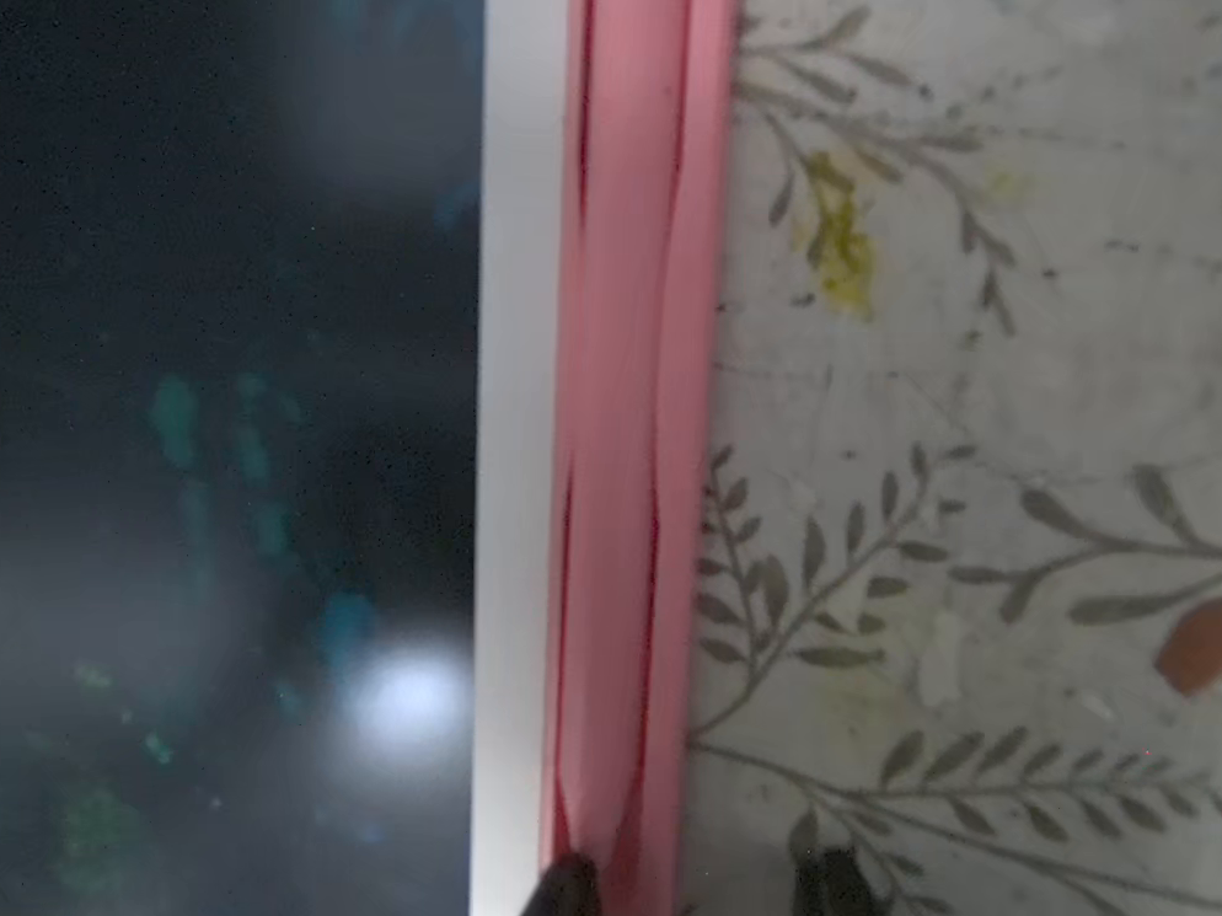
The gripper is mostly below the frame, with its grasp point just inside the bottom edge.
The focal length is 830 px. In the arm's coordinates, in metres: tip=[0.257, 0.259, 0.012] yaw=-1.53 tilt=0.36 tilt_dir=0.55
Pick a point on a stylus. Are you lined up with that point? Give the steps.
Stylus: pixel (628, 342)
Going straight down, the gripper lands at: (722, 880)
Gap right in the picture: about -0.010 m
Gap up in the picture: about 0.059 m
Picture right, in the arm's axes = (cos(yaw), sin(yaw)) = (cos(-1.53), sin(-1.53)) = (0.041, -0.999)
Picture up, in the arm's axes = (-sin(yaw), cos(yaw)) = (0.999, 0.041)
Move = gap right * picture right + gap up * picture up = -0.010 * (0.041, -0.999) + 0.059 * (0.999, 0.041) = (0.059, 0.012) m
New position = tip + move = (0.257, 0.259) + (0.059, 0.012) = (0.316, 0.271) m
Distance to move = sqrt(0.059^2 + 0.012^2) = 0.060 m
Lined up (within 0.02 m)? 0.060 >= 0.02, so no
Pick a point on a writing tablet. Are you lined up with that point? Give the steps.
Writing tablet: pixel (17, 212)
Going straight down, the gripper lands at: (722, 880)
Gap right in the picture: about -0.079 m
Gap up in the picture: about 0.072 m
Picture right, in the arm's axes = (cos(yaw), sin(yaw)) = (cos(-1.53), sin(-1.53)) = (0.041, -0.999)
Picture up, in the arm's axes = (-sin(yaw), cos(yaw)) = (0.999, 0.041)
Move = gap right * picture right + gap up * picture up = -0.079 * (0.041, -0.999) + 0.072 * (0.999, 0.041) = (0.069, 0.082) m
New position = tip + move = (0.257, 0.259) + (0.069, 0.082) = (0.326, 0.341) m
Distance to move = sqrt(0.069^2 + 0.082^2) = 0.107 m
Lined up (within 0.02 m)? 0.107 >= 0.02, so no
